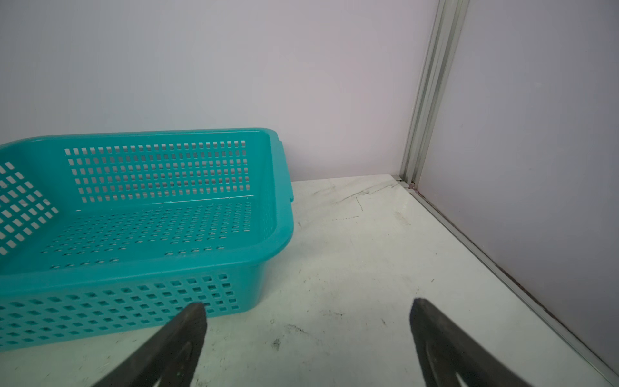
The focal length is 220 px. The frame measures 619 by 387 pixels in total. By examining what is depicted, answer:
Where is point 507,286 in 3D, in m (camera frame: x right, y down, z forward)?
(0.225, 0.104, 0.242)

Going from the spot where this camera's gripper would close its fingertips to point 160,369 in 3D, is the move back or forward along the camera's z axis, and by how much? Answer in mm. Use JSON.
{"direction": "back", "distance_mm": 26}

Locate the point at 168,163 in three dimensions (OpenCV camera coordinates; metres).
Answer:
(-0.211, -0.034, 0.335)

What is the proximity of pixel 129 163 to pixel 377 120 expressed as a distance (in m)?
0.430

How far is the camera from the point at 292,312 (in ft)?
0.696

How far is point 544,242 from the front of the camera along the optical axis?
25.2 cm

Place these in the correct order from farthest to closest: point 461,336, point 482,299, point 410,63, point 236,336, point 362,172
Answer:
point 362,172, point 410,63, point 482,299, point 236,336, point 461,336

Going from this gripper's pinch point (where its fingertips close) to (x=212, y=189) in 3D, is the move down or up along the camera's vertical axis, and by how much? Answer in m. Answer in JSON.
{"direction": "up", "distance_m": 0.046}

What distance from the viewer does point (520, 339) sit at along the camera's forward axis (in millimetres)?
196

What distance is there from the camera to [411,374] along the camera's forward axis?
0.173 m

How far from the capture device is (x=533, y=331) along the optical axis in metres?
0.202

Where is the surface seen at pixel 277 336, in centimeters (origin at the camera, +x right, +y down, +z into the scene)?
(-2.5, 12.5, 19.5)

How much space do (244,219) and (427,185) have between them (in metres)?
0.354

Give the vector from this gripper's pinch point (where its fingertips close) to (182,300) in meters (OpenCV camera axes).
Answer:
(-0.095, 0.033, 0.076)

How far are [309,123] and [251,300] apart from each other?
30.1 centimetres

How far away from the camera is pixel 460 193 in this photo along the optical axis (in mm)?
358

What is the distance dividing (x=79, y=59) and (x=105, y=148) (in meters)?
0.120

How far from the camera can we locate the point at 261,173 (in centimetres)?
35.5

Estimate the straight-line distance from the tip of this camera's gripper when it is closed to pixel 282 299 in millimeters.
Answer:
143

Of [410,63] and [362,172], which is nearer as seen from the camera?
[410,63]

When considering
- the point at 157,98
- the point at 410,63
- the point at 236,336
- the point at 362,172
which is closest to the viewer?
the point at 236,336

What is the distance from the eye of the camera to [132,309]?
168 millimetres

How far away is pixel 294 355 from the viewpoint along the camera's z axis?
0.600 ft

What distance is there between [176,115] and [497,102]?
18.84 inches

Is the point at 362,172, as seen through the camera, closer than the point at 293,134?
No

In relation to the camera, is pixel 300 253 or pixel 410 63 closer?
pixel 300 253

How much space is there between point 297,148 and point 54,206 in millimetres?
373
